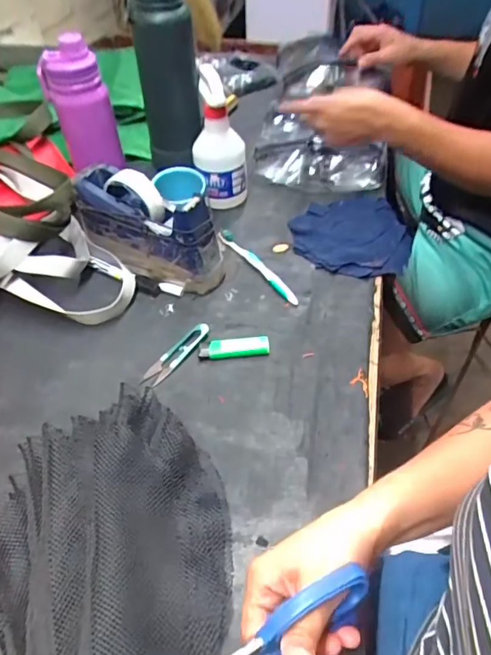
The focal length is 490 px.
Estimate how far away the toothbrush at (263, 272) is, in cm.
65.7
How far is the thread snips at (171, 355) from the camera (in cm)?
56.2
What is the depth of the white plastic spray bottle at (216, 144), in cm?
72.2
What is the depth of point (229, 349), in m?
0.559
